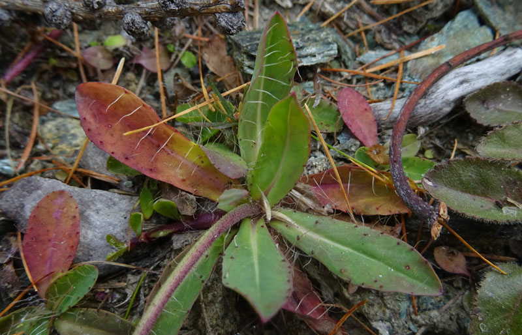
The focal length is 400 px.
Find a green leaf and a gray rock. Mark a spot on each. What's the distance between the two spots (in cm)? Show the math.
Green leaf: at (360, 254), depth ≈ 7.5 cm
Gray rock: at (301, 38), depth ≈ 10.6 cm
Offset across the image ≈ 5.1 cm
Depth offset = 10.6 - 7.5 = 3.1 cm
Straight-line distance = √(offset across the image² + depth offset²) = √(5.1² + 3.1²) = 6.0 cm
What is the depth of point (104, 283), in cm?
8.7
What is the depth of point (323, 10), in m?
0.116
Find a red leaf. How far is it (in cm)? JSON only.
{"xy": [146, 145], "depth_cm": 8.5}
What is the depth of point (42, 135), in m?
0.104
